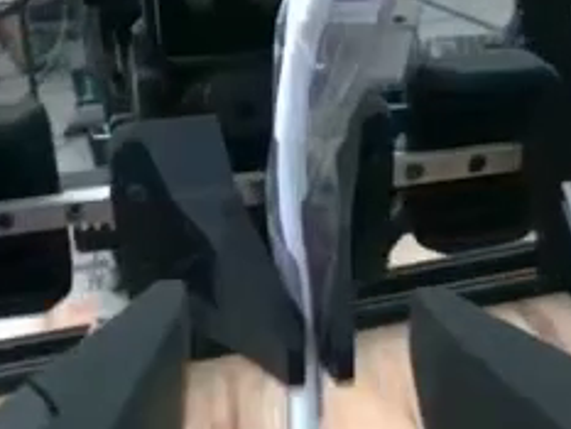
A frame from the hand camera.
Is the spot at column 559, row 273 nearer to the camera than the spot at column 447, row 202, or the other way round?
spot at column 447, row 202

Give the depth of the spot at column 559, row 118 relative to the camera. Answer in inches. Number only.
26.5

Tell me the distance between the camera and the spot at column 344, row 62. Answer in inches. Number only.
5.4

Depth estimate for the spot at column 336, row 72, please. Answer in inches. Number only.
5.4

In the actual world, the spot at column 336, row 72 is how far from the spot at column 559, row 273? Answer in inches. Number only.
25.0

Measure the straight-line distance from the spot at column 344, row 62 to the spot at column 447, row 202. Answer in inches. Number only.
5.6

